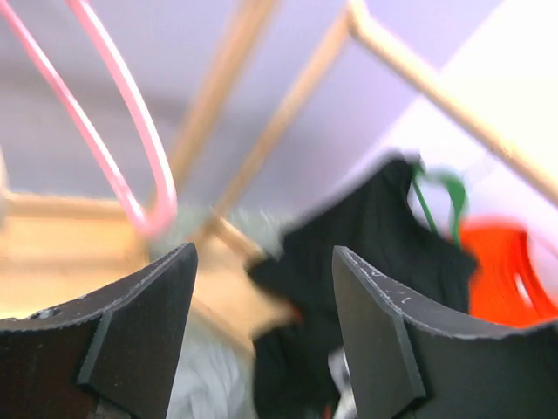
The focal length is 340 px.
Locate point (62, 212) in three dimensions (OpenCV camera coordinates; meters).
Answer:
(-0.410, 0.002, 0.644)

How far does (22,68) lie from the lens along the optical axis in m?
0.509

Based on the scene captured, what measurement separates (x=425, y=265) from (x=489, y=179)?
36.2cm

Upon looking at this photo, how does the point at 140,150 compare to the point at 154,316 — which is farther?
the point at 140,150

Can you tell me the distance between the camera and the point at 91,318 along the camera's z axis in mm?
69

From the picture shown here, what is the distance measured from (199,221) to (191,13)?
0.469 m

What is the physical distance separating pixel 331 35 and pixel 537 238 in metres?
0.503

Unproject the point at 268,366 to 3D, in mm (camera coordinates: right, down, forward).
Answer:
(-17, 293, 646)

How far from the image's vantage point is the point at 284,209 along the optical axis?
105.1 cm

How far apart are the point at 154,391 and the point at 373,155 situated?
940 mm

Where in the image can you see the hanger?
(155, 214)

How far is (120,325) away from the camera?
3.15 inches

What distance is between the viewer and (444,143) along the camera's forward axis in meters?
0.798

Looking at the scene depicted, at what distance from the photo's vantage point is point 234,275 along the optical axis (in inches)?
31.18

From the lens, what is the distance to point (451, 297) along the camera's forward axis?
446mm

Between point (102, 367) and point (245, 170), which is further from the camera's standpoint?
point (245, 170)

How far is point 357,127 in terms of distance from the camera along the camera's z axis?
880mm
